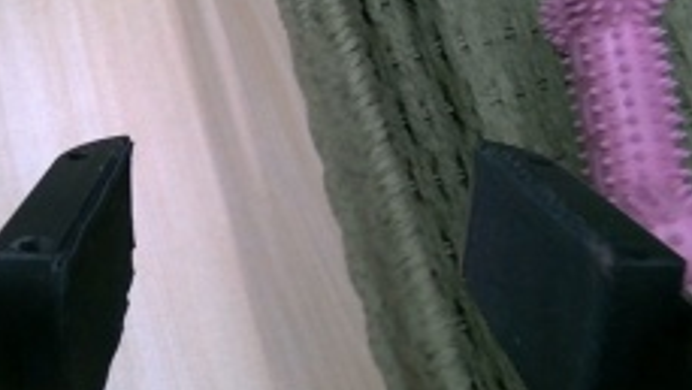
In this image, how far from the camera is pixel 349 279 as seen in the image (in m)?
0.26

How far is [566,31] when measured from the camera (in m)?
0.25

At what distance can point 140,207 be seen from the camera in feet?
0.86

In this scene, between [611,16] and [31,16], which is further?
[31,16]

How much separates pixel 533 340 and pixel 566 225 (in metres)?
0.02

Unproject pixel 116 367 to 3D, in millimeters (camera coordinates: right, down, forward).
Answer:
(-90, 68, 252)

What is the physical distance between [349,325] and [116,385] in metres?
0.09

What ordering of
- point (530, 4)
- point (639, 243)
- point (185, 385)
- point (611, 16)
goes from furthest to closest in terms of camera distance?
point (530, 4) → point (185, 385) → point (611, 16) → point (639, 243)

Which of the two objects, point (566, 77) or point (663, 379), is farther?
point (566, 77)

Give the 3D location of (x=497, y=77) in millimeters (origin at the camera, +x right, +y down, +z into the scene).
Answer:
(58, -47, 270)

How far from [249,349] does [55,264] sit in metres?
0.20

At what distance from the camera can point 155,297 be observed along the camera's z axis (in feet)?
0.84

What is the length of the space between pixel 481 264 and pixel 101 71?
215 mm

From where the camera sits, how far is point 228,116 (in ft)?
0.88

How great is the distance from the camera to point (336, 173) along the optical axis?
0.25 m

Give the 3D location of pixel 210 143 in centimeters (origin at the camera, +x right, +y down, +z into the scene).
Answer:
(-5.6, -2.1, 26.5)

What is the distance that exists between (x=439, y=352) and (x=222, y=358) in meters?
0.12

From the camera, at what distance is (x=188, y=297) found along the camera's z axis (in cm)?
25.7

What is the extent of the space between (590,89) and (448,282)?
8.5 centimetres

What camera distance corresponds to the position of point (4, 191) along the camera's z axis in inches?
10.24

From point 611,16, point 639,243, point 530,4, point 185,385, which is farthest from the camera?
point 530,4

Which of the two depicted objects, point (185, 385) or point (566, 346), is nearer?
point (566, 346)

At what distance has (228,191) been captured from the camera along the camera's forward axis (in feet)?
0.86
